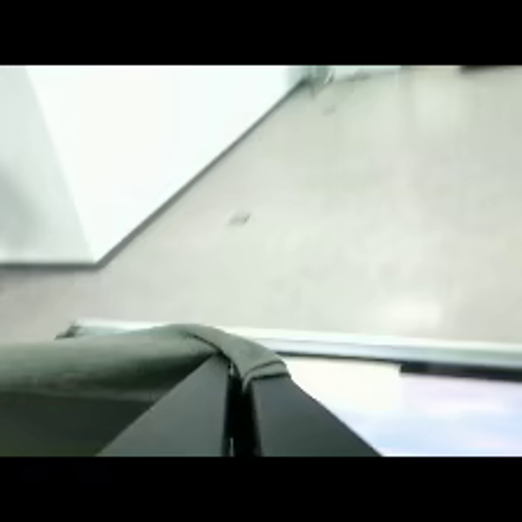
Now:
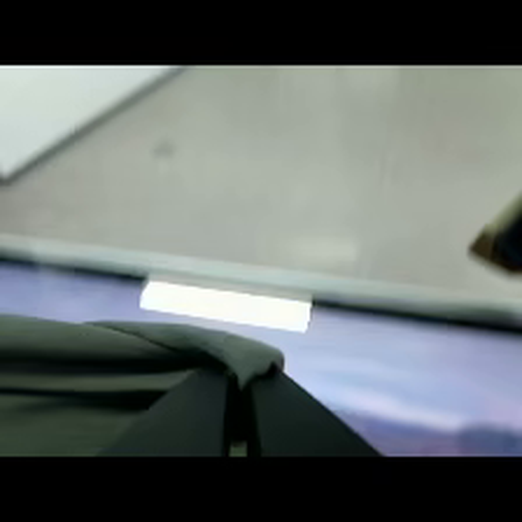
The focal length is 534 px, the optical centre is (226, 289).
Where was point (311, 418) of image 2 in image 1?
on the gripper
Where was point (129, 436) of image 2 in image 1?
on the gripper
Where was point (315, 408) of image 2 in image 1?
on the gripper
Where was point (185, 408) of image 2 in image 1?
on the gripper
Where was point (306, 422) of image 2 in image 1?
on the gripper
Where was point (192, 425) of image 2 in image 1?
on the gripper
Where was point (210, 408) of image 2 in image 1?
on the gripper
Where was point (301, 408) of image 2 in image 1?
on the gripper
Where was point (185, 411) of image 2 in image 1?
on the gripper
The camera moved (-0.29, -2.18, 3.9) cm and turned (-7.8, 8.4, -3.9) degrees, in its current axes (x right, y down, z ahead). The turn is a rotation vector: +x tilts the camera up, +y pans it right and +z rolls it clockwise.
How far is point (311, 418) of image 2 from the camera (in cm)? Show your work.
In image 1: it moves with the camera, so can't triangulate
Depth ≈ 11.4 cm
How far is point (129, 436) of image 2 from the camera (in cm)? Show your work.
In image 1: it moves with the camera, so can't triangulate
Depth ≈ 10.5 cm
